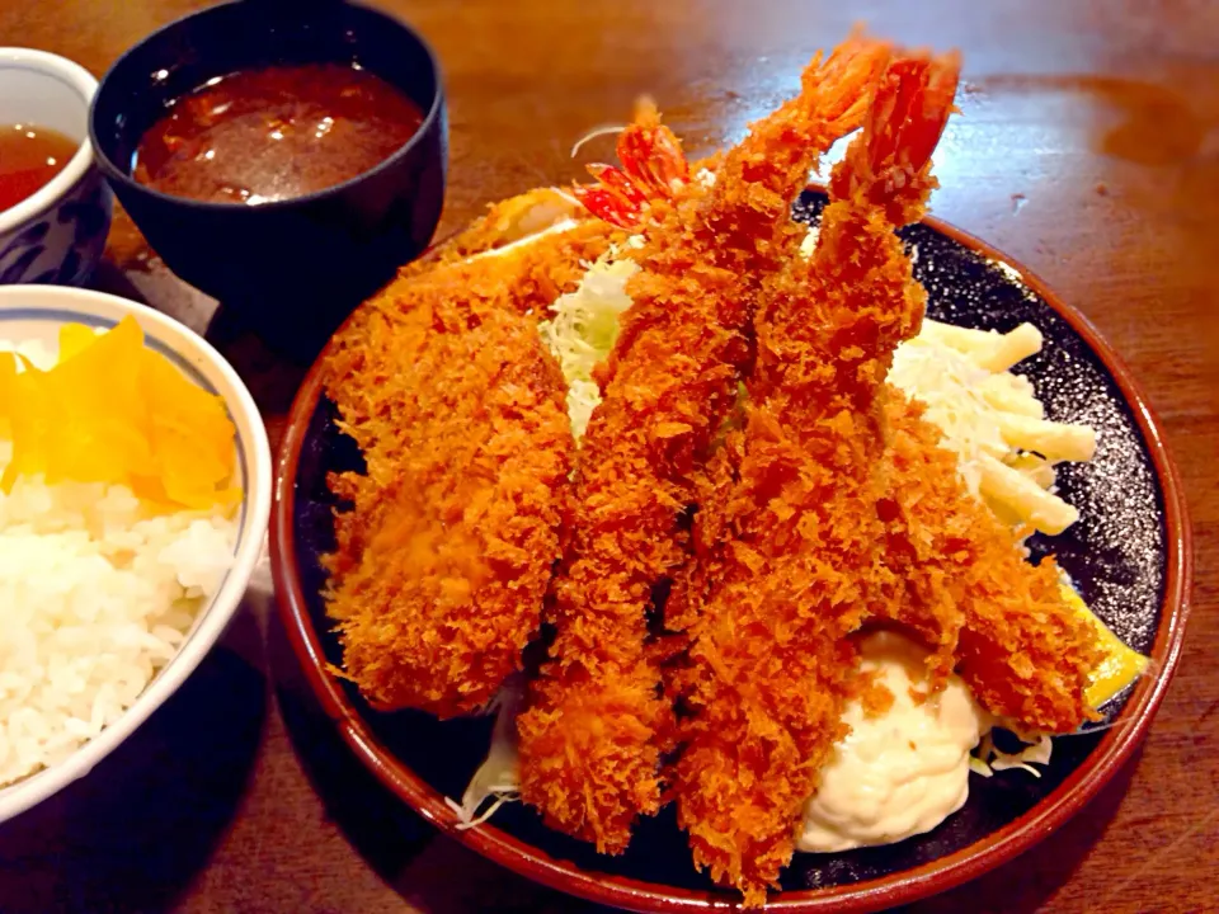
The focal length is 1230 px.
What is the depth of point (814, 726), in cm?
29.8
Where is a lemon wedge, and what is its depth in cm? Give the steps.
Location: (1114, 654)
Edge pixels: (1065, 584), (1121, 689)
Apparent size = √((1121 - 1065)² + (689 - 584)²) = 119 px
Real size ≈ 3.2 cm
Depth = focal length · real size / apparent size = 1230 · 3.2 / 119 = 33.1 cm
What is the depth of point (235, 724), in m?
0.344
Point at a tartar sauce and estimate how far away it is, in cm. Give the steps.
Location: (895, 757)
Edge pixels: (837, 851), (951, 678)
Apparent size = √((951 - 837)² + (851 - 678)²) = 207 px
Real size ≈ 5.3 cm
Depth = focal length · real size / apparent size = 1230 · 5.3 / 207 = 31.5 cm
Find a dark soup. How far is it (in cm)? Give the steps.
Location: (274, 135)
Edge pixels: (132, 163), (417, 107)
Apparent size = √((417 - 132)² + (163 - 107)²) = 290 px
Real size ≈ 9.4 cm
Depth = focal length · real size / apparent size = 1230 · 9.4 / 290 = 39.9 cm
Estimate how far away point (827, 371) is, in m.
0.303
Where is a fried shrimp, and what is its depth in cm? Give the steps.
Location: (808, 500)
Edge pixels: (719, 881), (903, 62)
Apparent size = √((903 - 719)² + (881 - 62)²) = 839 px
Real size ≈ 20.6 cm
Depth = focal length · real size / apparent size = 1230 · 20.6 / 839 = 30.2 cm
